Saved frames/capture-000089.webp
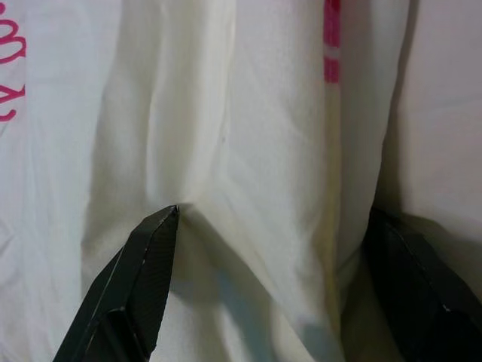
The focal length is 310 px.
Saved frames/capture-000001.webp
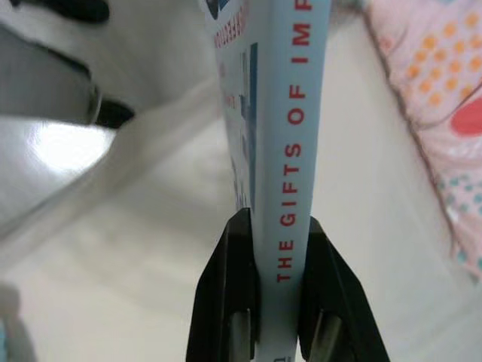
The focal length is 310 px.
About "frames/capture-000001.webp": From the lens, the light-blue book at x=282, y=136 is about 2.4 inches away.
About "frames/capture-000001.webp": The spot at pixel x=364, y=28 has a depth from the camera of 17.2 inches.
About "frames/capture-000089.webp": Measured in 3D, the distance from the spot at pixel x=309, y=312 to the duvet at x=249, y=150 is 1.7 inches.
